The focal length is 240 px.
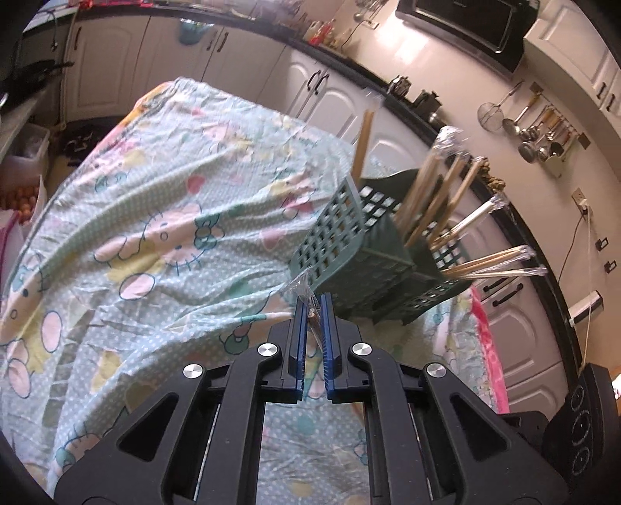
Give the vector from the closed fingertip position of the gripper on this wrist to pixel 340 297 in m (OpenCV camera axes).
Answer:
(0.028, 0.011, 0.085)

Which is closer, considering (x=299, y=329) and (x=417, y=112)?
(x=299, y=329)

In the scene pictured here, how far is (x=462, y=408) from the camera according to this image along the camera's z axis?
0.05 meters

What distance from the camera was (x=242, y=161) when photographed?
0.33 metres

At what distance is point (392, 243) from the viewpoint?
8.22 inches

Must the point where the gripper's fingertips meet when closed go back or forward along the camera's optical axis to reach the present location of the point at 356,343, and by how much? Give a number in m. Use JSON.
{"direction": "back", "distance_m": 0.047}

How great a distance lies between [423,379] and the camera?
2.44 inches

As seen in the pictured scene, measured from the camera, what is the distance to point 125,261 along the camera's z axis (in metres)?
0.17

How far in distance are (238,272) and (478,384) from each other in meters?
0.43

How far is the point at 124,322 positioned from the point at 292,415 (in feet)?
0.51

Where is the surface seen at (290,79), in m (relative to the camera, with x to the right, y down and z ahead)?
(-0.107, -0.927, 1.088)

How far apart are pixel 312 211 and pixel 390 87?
1108mm

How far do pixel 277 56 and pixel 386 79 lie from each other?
70.7cm

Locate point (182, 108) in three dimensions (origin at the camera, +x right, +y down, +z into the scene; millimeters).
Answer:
(-229, -249, 332)

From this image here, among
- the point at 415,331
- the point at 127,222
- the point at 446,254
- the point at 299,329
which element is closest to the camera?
the point at 299,329

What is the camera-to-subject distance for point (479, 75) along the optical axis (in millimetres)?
795

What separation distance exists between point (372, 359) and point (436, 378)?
0.02 meters

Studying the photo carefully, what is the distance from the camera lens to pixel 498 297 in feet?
1.93

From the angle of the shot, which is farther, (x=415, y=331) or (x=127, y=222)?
(x=415, y=331)

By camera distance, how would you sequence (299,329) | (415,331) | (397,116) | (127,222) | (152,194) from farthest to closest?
1. (397,116)
2. (415,331)
3. (152,194)
4. (127,222)
5. (299,329)

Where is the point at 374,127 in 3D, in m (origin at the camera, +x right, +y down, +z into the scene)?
(0.251, -0.468, 0.825)

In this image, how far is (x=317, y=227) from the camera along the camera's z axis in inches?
8.84

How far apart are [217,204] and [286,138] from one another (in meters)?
0.25

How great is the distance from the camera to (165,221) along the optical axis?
20.5 centimetres

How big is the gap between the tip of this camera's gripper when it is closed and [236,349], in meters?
0.09

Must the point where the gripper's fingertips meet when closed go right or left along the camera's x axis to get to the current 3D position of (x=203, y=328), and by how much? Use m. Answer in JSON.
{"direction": "left", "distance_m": 0.081}

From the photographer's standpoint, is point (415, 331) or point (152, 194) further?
point (415, 331)
